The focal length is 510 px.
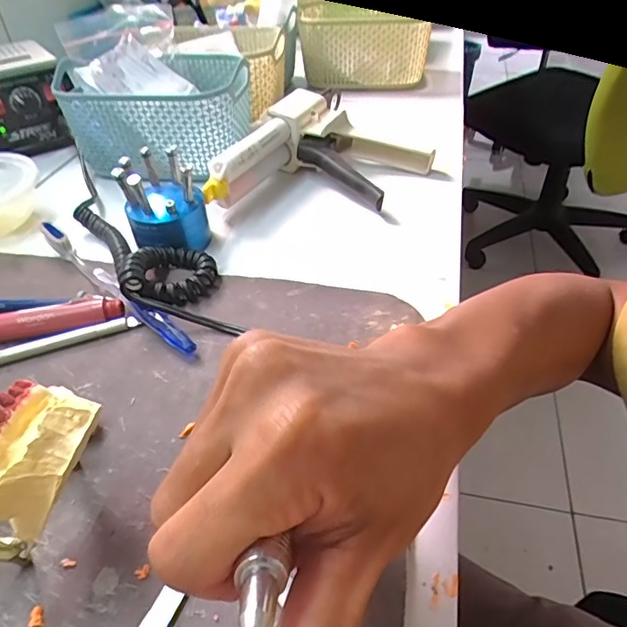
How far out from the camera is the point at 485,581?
0.480 m

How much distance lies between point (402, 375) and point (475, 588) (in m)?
0.392

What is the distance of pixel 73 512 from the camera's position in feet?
0.787

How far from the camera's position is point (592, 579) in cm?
93.2

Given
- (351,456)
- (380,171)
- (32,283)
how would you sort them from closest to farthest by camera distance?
(351,456) → (32,283) → (380,171)

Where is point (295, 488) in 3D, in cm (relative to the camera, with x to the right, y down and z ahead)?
(-0.4, 4.3, 12.6)

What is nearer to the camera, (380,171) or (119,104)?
(119,104)

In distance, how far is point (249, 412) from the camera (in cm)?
14.0

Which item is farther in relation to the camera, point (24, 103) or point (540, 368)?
point (24, 103)

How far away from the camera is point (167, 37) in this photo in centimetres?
49.1

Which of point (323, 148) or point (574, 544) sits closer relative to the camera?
point (323, 148)

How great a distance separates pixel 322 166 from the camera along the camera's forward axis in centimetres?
45.7

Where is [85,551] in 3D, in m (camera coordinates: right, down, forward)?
(-0.101, 0.105, 0.226)

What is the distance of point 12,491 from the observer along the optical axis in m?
0.179

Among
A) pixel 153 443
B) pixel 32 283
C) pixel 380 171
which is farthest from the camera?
pixel 380 171

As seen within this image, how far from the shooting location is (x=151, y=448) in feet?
0.868

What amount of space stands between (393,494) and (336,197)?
34.7 cm

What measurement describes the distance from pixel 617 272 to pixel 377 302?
5.234 ft

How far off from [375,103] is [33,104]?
37.2cm

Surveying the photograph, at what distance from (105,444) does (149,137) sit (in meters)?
0.291

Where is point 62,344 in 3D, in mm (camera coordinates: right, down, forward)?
(-157, 19, 320)

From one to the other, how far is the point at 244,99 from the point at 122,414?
336 mm

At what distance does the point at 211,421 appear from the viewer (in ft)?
0.479
